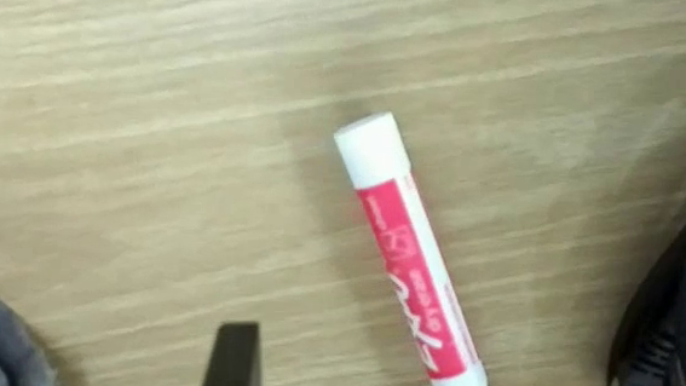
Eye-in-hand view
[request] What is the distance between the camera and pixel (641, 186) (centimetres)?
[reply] It's about 27.1 centimetres away.
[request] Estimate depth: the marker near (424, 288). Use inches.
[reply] That's 10.4 inches.
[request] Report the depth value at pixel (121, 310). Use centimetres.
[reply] That's 28.3 centimetres.
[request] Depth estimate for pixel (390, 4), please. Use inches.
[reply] Depth: 10.4 inches.
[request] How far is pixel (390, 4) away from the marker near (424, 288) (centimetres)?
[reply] Just about 8.4 centimetres.
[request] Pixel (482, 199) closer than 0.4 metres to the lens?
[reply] yep
